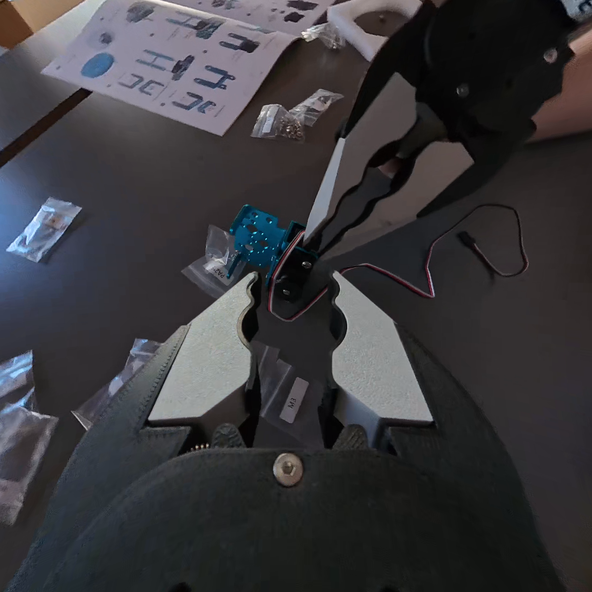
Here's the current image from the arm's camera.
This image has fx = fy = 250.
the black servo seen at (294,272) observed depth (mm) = 155
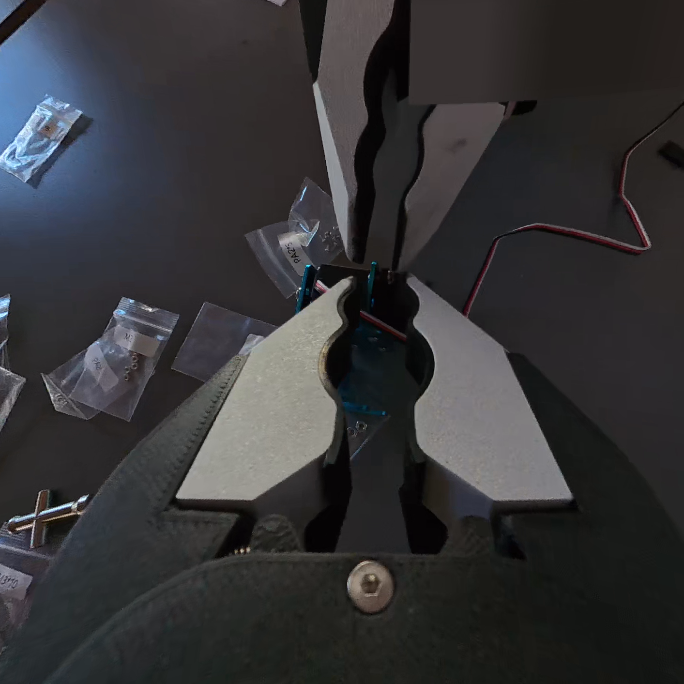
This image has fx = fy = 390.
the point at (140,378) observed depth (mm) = 233
